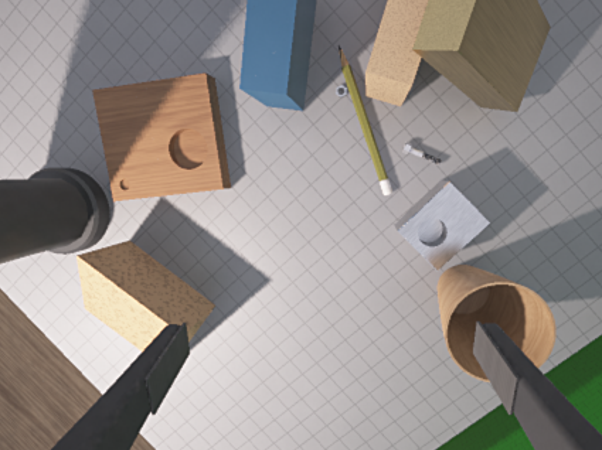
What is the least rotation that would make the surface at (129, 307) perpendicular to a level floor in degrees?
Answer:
54 degrees
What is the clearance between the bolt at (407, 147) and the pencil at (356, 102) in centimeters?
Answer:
2 cm
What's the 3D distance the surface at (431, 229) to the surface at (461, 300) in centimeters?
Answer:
9 cm
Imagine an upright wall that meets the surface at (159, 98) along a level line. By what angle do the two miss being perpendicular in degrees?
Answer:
0 degrees
